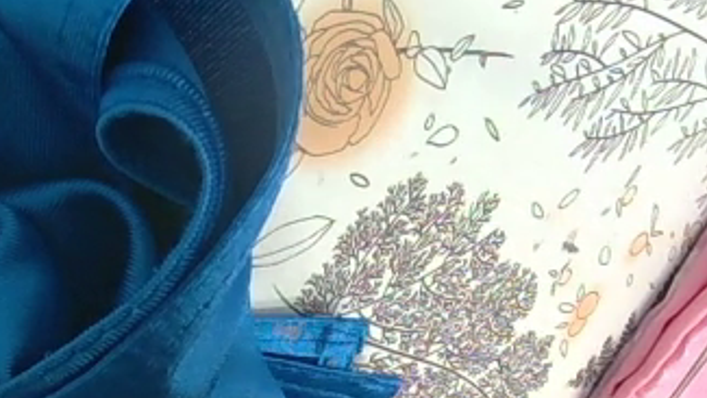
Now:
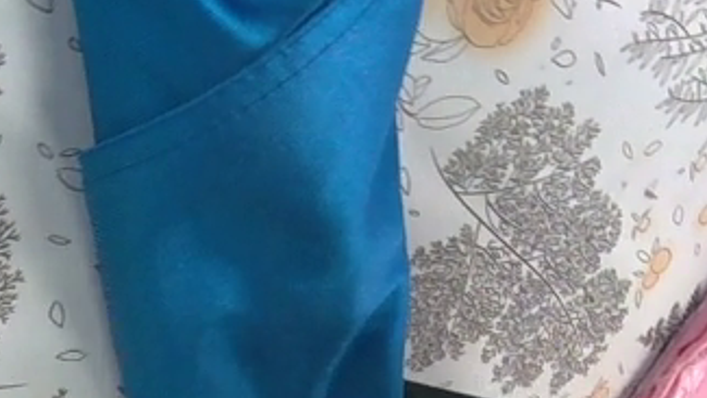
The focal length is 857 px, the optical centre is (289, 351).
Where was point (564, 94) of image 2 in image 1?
[448, 175]
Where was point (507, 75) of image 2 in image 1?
[367, 175]
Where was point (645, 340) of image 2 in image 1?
[574, 382]
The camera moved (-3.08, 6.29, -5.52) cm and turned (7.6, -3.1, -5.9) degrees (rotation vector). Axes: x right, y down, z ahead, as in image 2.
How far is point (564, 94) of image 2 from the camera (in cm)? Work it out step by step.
Match in image 1: (448, 175)
Lens distortion: small
With the camera's turn undone = (448, 175) rotated by (-7.6, 3.1, 5.9) degrees = (505, 309)
Shift in y = 309 - 94 = 215 px
Pixels from centre = 309 - 351 = -42 px
Depth = (focal length * move down - pixels from centre * move ahead) / shift = (857 * 6.29 - (-42) * (-5.52)) / 215 = (5390.53 - 231.84) / 215 = 5158.69 / 215 = 24.0 cm
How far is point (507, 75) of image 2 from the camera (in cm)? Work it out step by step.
Match in image 1: (367, 175)
Lens distortion: small
With the camera's turn undone = (367, 175) rotated by (-7.6, 3.1, 5.9) degrees = (424, 301)
Shift in y = 301 - 75 = 226 px
Pixels from centre = 301 - 351 = -50 px
Depth = (focal length * move down - pixels from centre * move ahead) / shift = (857 * 6.29 - (-50) * (-5.52)) / 226 = (5390.53 - 276) / 226 = 5114.53 / 226 = 22.6 cm
